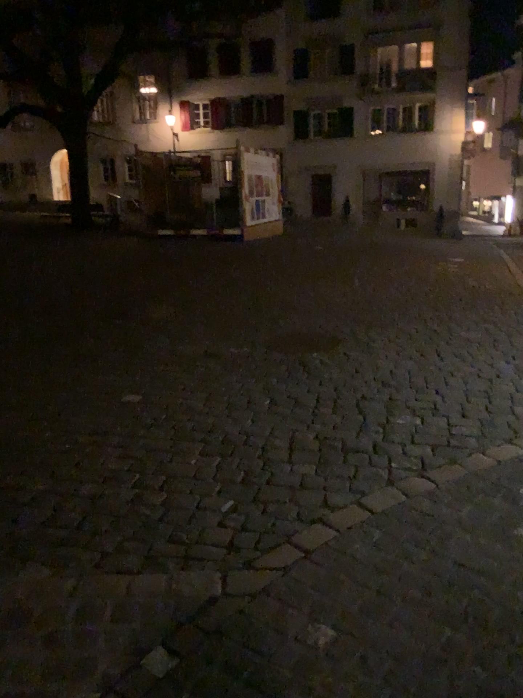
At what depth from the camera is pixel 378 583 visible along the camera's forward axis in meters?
2.08

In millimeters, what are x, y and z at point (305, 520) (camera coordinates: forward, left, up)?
(2523, -196, -785)

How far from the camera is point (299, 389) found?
4047 millimetres

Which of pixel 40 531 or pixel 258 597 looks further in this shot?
pixel 40 531

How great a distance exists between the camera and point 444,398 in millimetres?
3721

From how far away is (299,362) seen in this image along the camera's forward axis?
15.1ft

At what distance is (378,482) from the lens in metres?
2.79

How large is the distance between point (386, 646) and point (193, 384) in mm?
2660

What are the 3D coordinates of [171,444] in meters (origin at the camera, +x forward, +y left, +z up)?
(3.31, 0.51, -0.59)

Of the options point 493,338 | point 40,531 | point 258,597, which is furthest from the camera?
point 493,338

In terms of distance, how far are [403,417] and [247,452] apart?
991 millimetres

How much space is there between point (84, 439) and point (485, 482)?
2200mm

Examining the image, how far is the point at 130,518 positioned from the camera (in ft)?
8.52

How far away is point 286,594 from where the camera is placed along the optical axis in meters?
2.06

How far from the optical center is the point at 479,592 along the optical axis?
78.8 inches

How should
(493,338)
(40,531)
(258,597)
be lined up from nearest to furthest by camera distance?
(258,597) < (40,531) < (493,338)

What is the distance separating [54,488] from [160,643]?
1258mm

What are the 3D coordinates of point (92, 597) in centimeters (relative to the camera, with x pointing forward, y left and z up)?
(209, 61, -93)

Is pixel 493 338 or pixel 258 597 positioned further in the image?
pixel 493 338

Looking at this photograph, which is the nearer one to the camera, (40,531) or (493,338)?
(40,531)

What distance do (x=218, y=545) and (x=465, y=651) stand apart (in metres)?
1.02

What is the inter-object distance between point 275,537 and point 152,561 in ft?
1.67

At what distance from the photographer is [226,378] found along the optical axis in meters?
4.32
